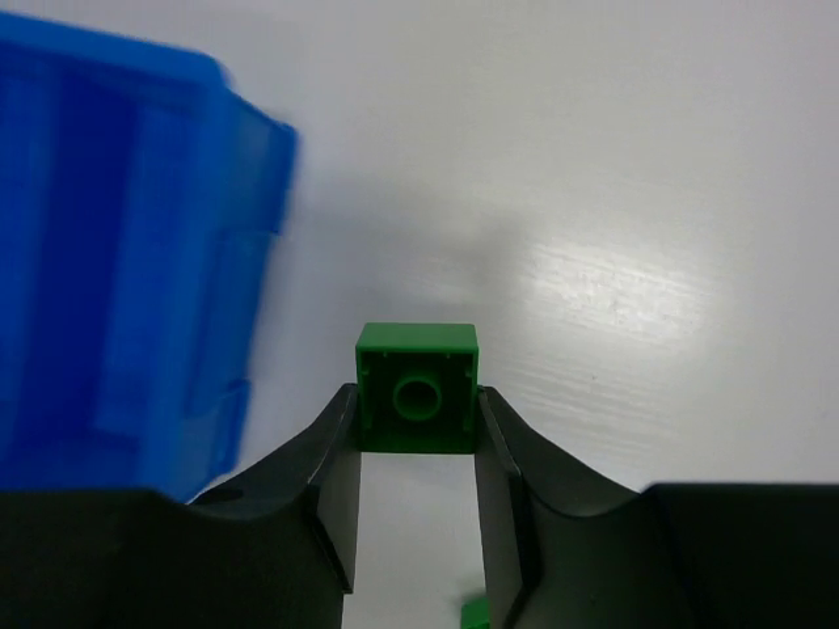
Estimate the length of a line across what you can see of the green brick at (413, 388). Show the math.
Actual span ≈ 3.1 cm
Endpoints: (359, 388), (476, 388)
Apparent span = 476 − 359 = 117 px
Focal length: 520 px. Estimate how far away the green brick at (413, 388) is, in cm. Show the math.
Distance = focal length × actual span / apparent span = 520 × 3.1 / 117 = 13.8 cm
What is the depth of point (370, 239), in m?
0.259
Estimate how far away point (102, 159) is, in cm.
26.7
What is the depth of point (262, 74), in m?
0.256
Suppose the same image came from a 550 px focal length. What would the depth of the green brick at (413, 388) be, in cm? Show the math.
Distance = focal length × actual span / apparent span = 550 × 3.1 / 117 = 14.6 cm
